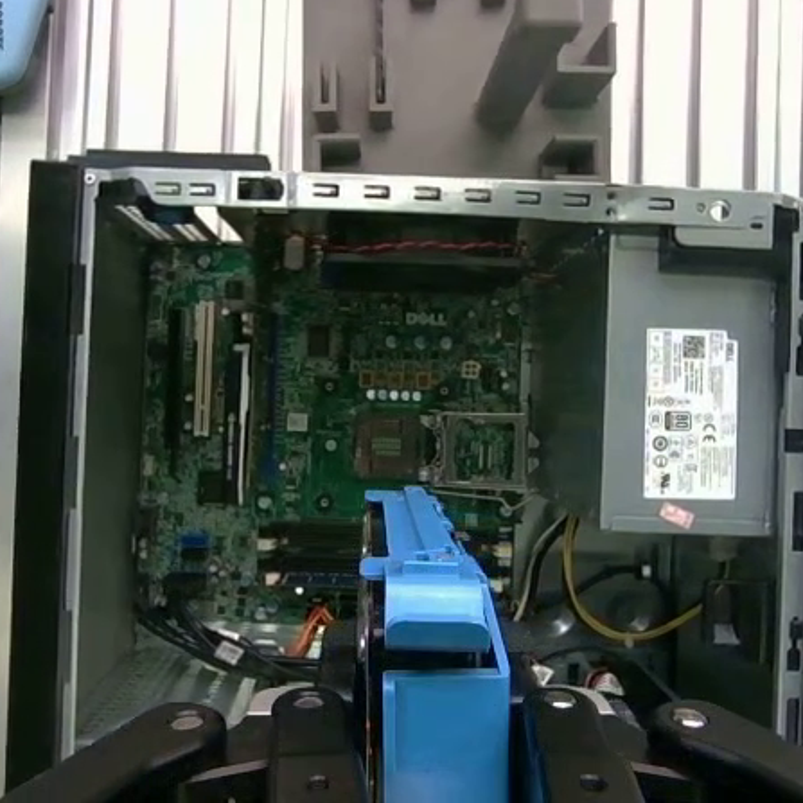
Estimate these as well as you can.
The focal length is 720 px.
### To end up at the white printed sticker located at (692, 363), should the motherboard located at (300, 394) be nudged left or right?
1. left
2. right
2

### Does the white printed sticker measure more than 0.076 m in width?
1. Yes
2. No
2

